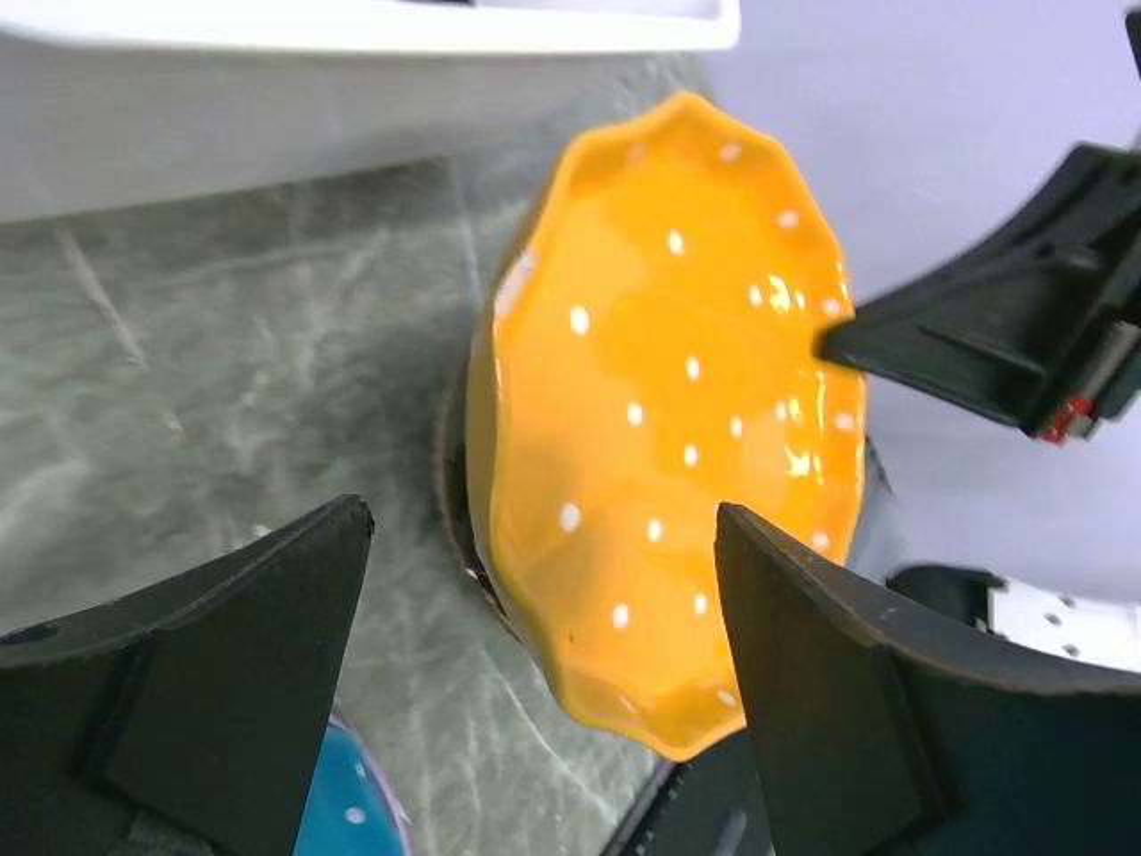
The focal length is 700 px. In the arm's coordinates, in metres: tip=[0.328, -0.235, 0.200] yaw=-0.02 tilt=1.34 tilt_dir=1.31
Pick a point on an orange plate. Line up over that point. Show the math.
Orange plate: at (667, 295)
Going straight down, the gripper lands at: (500, 524)
Error right in the image: about 0.060 m
Error up in the image: about 0.083 m
Image right, in the arm's axes = (cos(yaw), sin(yaw)) = (cos(-0.02), sin(-0.02)) = (1.000, -0.020)
Image up, in the arm's axes = (-sin(yaw), cos(yaw)) = (0.020, 1.000)
Move = error right * image right + error up * image up = 0.060 * (1.000, -0.020) + 0.083 * (0.020, 1.000) = (0.062, 0.082) m
Goal = tip + move = (0.328, -0.235) + (0.062, 0.082) = (0.390, -0.153) m
Length of the move = sqrt(0.062^2 + 0.082^2) = 0.103 m
Lined up to begin with (within 0.02 m)? 0.103 >= 0.02, so no
